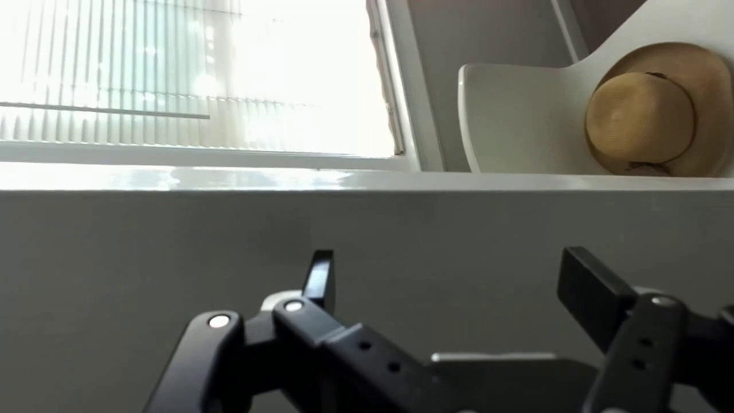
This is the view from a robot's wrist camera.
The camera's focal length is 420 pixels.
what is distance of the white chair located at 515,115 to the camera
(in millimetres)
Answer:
904 mm.
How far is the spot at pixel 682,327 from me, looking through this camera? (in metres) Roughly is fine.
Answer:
0.10 m.
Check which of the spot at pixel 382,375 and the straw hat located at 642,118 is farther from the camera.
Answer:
The straw hat located at 642,118.
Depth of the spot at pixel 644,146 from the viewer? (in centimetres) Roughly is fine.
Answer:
78 cm.
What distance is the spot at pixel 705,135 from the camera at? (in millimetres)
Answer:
761 mm.
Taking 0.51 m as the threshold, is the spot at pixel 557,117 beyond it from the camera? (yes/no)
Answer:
Yes.
